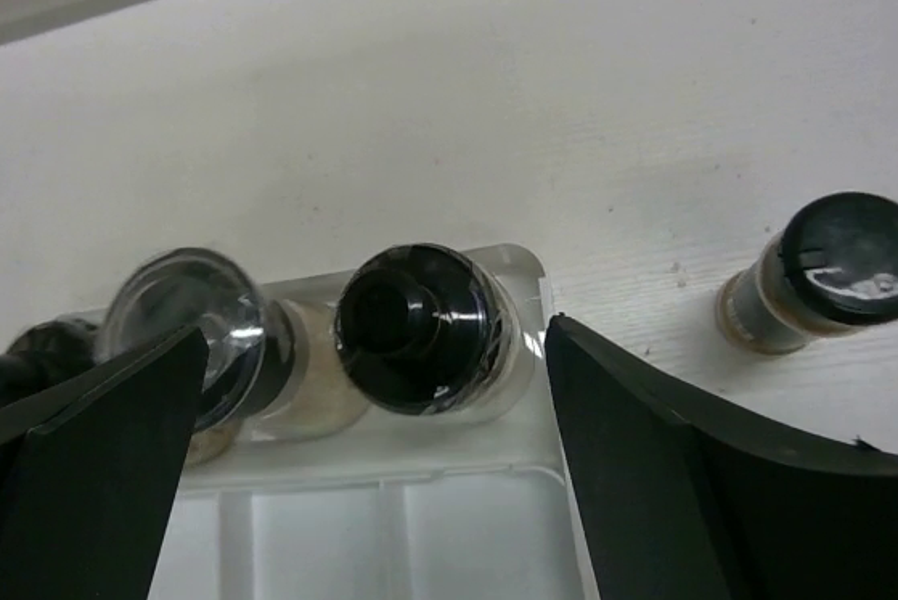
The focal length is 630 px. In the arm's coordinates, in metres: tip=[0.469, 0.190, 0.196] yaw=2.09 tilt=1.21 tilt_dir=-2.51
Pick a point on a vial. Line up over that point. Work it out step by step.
Vial: at (826, 272)
Going straight down, the gripper lands at: (407, 354)
Offset right in the image ≈ 0.119 m
Offset up in the image ≈ 0.023 m
Image right, in the arm's axes = (cos(yaw), sin(yaw)) = (cos(2.09), sin(2.09)) = (-0.496, 0.868)
Image up, in the arm's axes = (-sin(yaw), cos(yaw)) = (-0.868, -0.496)
Move = offset right × image right + offset up × image up = 0.119 × (-0.496, 0.868) + 0.023 × (-0.868, -0.496) = (-0.079, 0.092) m
New position = tip + move = (0.469, 0.190) + (-0.079, 0.092) = (0.390, 0.282) m
Distance to move = √((-0.079)² + 0.092²) = 0.121 m
Lined up to begin with (within 0.02 m)? 0.121 ≥ 0.02, so no
